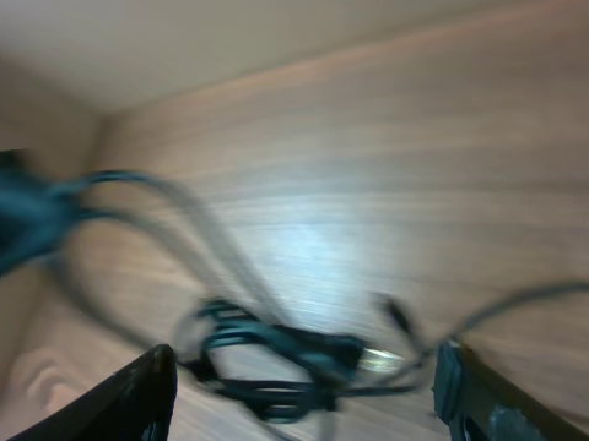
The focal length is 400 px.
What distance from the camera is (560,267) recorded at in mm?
335

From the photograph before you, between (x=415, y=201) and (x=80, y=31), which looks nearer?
(x=415, y=201)

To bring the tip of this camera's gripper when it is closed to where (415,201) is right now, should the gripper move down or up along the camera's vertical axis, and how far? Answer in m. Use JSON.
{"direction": "up", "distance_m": 0.056}

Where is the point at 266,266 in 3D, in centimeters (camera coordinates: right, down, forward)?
(-3.6, 6.2, 53.9)

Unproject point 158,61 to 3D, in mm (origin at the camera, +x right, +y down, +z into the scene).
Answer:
(-249, -293, 741)

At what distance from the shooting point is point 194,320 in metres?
0.588

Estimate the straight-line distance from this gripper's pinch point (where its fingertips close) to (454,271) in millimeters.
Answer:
333

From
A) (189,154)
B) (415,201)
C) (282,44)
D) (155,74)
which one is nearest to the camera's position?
(415,201)

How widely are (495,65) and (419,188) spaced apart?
0.527 feet

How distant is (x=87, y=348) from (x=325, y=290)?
0.509 metres

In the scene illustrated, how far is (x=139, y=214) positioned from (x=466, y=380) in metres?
0.773

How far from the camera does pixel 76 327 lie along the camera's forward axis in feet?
2.555

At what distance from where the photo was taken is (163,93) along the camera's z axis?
85.5cm

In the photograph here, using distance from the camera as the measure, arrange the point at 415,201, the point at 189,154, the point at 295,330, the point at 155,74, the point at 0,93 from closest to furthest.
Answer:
1. the point at 415,201
2. the point at 295,330
3. the point at 189,154
4. the point at 155,74
5. the point at 0,93

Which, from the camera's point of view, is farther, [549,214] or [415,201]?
[415,201]

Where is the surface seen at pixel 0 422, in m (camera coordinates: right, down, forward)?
(-0.602, 0.414, 0.836)

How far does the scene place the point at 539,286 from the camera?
34.0 cm

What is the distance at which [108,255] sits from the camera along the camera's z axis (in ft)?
2.597

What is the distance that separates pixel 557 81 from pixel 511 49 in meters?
0.068

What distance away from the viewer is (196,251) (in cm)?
63.6

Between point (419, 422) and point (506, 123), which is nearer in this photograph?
point (419, 422)

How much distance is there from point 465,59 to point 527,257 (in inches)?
9.70

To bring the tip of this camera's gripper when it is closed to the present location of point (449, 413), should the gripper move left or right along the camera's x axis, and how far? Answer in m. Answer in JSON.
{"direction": "right", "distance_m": 0.032}

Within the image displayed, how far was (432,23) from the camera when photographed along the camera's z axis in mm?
501

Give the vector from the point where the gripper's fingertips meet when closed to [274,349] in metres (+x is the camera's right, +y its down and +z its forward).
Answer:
(-0.028, 0.123, 0.392)

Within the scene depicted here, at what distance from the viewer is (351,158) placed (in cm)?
51.0

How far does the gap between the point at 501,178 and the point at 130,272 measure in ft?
2.036
